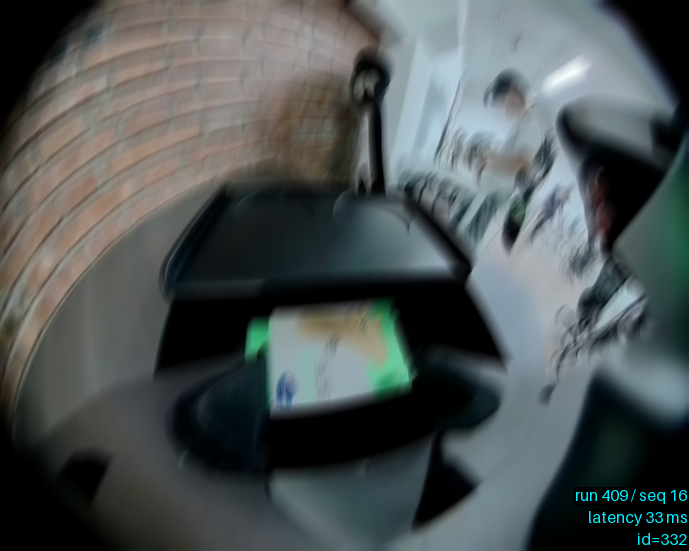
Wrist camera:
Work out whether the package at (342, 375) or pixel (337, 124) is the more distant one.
The farther one is pixel (337, 124).
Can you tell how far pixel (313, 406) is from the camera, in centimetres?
Roughly 9.0 cm from the viewpoint.
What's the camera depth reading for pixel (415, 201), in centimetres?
18.6 cm.
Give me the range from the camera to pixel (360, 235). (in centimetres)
Approximately 13.8 cm.
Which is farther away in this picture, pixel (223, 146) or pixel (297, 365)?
Pixel (223, 146), by depth.
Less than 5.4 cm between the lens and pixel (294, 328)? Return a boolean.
False
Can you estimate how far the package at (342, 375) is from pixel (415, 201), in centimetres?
Straight line: 20.3 cm.
